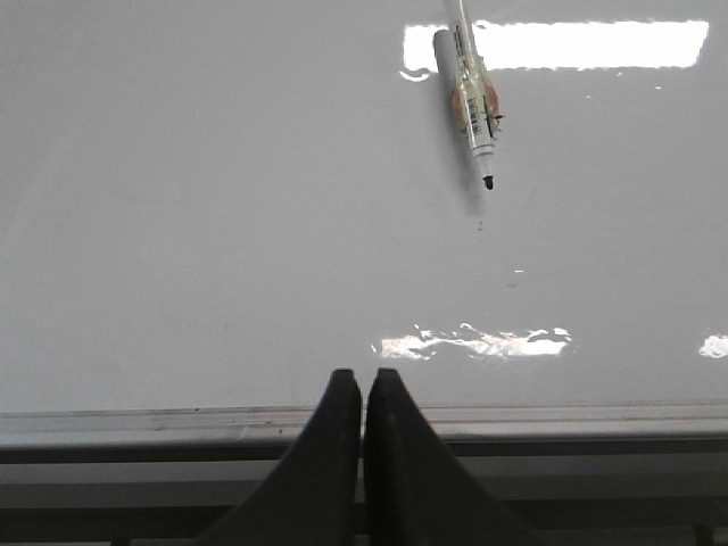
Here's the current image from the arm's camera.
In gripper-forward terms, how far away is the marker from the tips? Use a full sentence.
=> Only counting the approach direction, the marker is forward of the fingertip plane by 0.257 m.
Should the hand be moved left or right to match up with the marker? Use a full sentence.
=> The lateral correction needed for the marker is to the right.
